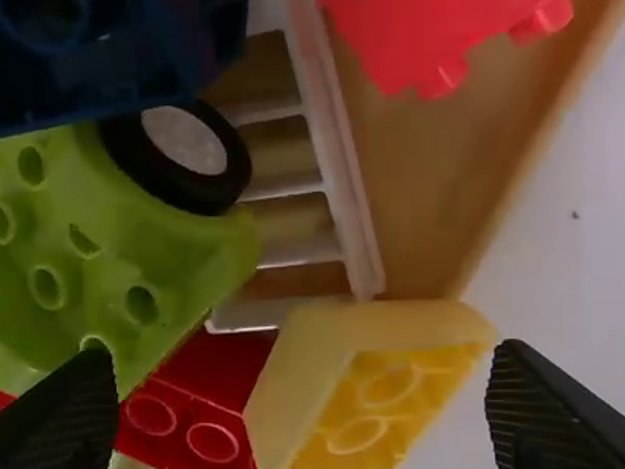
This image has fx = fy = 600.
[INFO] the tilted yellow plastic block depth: 4 inches
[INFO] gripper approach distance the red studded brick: 1 inch
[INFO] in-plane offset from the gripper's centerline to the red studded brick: 1 inch to the left, 2 inches down
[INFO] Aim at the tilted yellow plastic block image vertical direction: down
